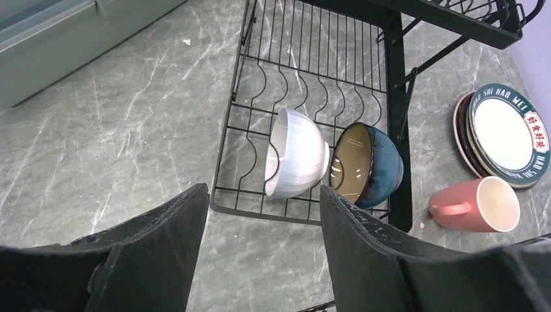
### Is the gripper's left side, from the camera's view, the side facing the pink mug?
no

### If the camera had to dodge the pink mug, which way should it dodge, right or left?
left

